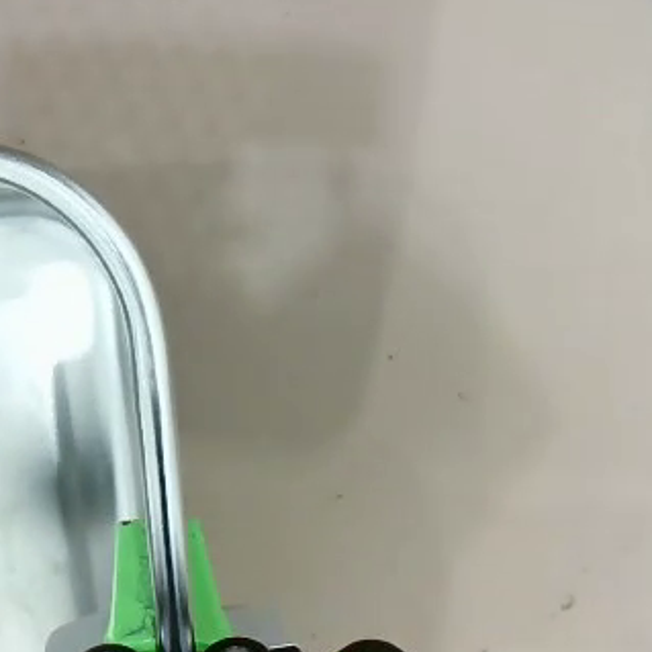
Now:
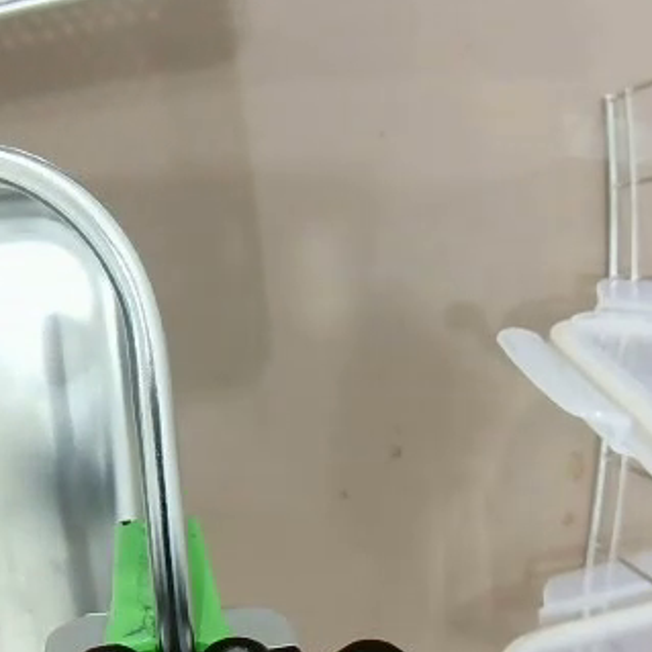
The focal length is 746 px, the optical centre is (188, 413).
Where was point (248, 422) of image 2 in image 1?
[374, 536]
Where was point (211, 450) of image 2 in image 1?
[305, 573]
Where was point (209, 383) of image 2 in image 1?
[327, 468]
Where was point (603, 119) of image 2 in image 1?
out of view
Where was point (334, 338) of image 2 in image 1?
[534, 424]
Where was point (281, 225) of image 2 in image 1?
[500, 225]
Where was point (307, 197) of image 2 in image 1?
[549, 187]
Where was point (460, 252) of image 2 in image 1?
out of view
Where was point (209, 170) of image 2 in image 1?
[401, 100]
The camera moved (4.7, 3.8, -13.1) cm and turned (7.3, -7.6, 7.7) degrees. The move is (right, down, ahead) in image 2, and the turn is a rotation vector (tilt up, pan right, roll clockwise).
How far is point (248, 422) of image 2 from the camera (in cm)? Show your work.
In image 1: (374, 536)
Lens distortion: small
With the camera's turn undone = (374, 536) rotated by (-7.3, 7.6, -7.7) degrees = (513, 609)
Disparity in x = 513 − 248 = 265 px
Pixels from centre = 513 − 188 = 325 px
Depth = (focal length × move right − pixels from centre × move ahead) ÷ disparity = (746 × 4.7 − 325 × (-13.1)) ÷ 265 = (3506.2 − (-4257.5)) ÷ 265 = 7763.7 ÷ 265 = 29.3 cm
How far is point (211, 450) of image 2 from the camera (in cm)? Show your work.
In image 1: (305, 573)
Lens distortion: small
With the camera's turn undone = (305, 573) rotated by (-7.3, 7.6, -7.7) degrees = (444, 657)
Disparity in x = 444 − 211 = 233 px
Pixels from centre = 444 − 188 = 256 px
Depth = (focal length × move right − pixels from centre × move ahead) ÷ disparity = (746 × 4.7 − 256 × (-13.1)) ÷ 233 = (3506.2 − (-3353.6)) ÷ 233 = 6859.8 ÷ 233 = 29.4 cm
